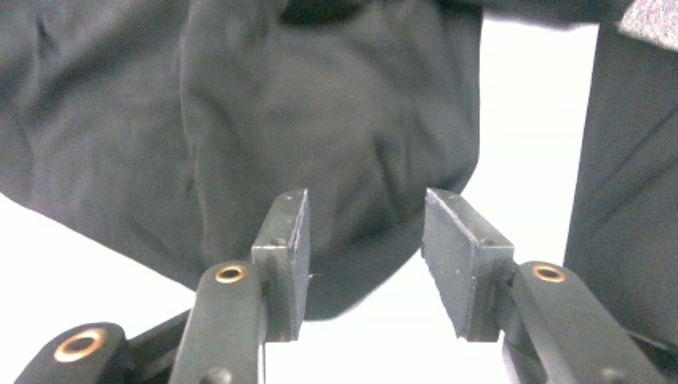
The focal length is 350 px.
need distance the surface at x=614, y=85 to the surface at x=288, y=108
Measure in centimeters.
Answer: 20.4 centimeters
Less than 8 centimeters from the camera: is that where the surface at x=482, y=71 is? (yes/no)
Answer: no
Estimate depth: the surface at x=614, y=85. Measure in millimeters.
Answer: 213 millimeters
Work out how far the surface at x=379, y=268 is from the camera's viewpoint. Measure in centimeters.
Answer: 13.1 centimeters
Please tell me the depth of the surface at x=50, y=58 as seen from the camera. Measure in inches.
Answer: 7.2 inches
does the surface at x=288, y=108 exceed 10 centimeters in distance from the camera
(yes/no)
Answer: yes
